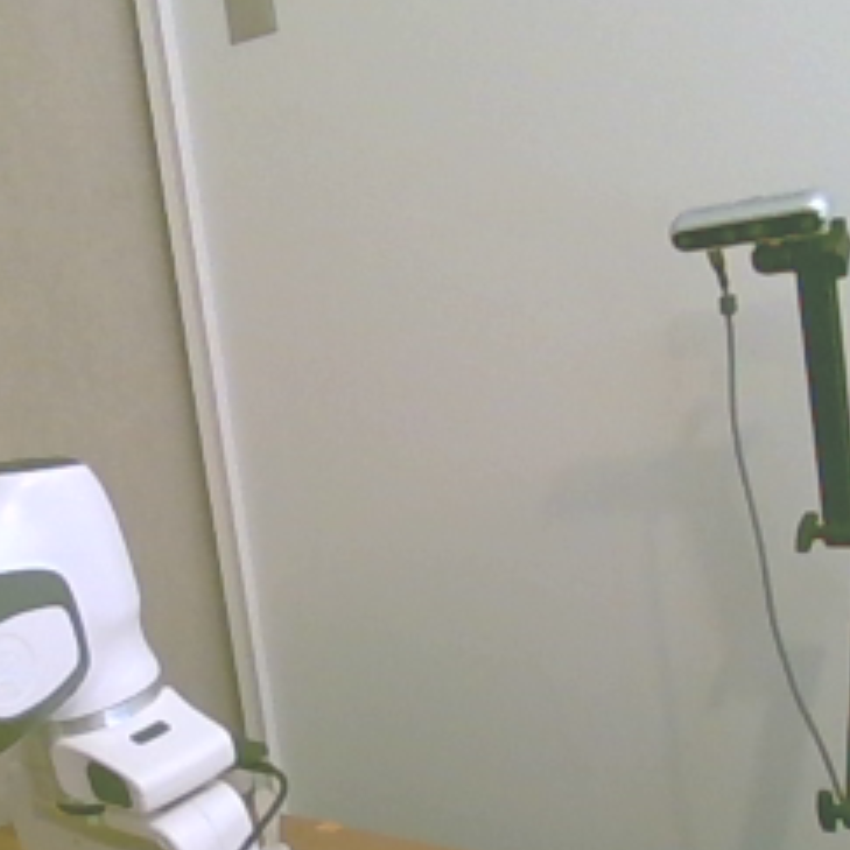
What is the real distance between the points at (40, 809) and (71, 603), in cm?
19.2
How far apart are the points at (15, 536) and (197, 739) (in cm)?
13.9
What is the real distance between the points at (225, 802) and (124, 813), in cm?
5.3
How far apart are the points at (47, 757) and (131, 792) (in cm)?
6.1
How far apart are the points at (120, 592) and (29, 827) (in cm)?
19.5
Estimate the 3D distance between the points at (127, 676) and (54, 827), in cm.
13.5
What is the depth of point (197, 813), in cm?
70.2
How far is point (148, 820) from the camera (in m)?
0.70
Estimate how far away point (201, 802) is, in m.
0.71
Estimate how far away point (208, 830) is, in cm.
70.1
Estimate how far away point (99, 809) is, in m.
0.74
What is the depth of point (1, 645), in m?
0.64
